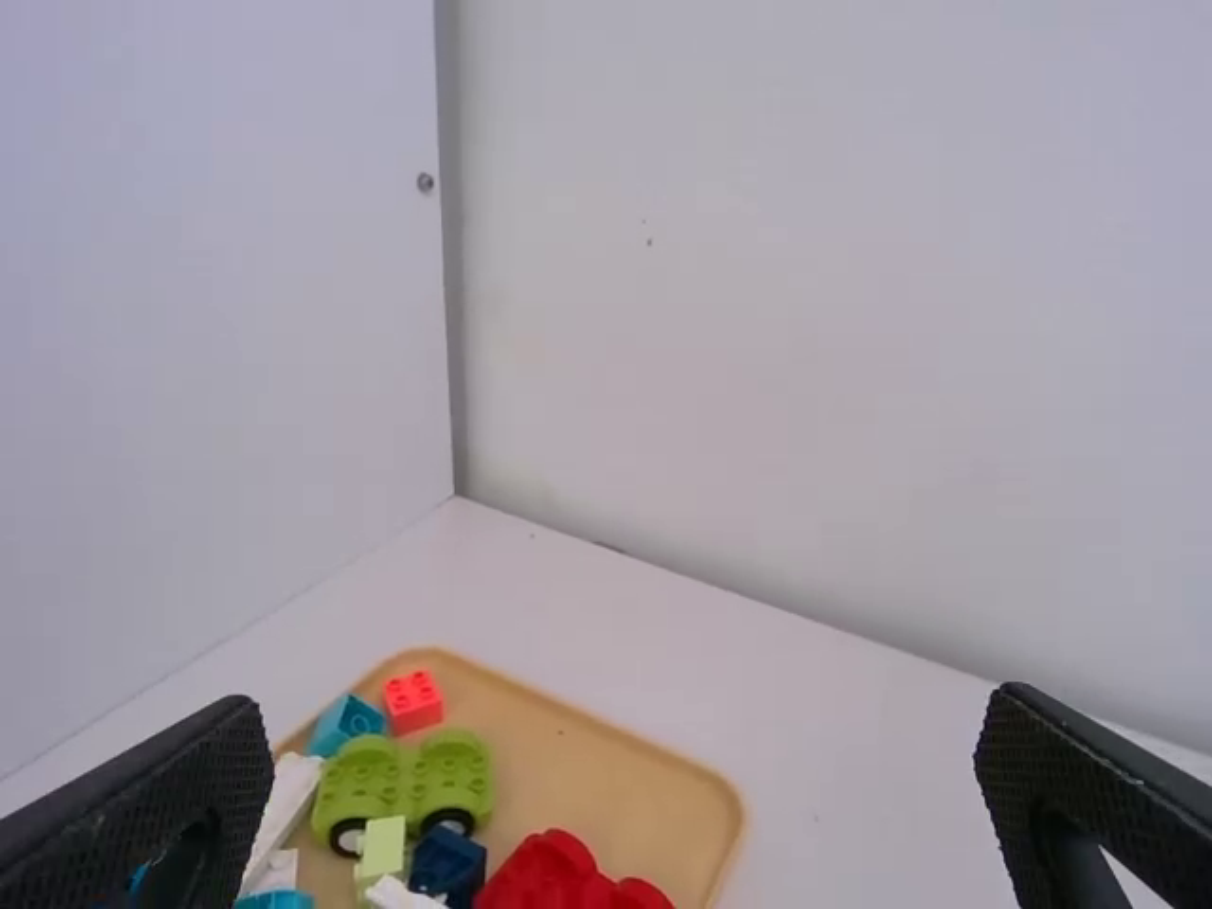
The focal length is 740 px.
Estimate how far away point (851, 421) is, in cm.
57.3
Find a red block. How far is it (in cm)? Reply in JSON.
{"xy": [409, 695], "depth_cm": 48.0}
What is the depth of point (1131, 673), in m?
0.54
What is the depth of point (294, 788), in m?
0.40
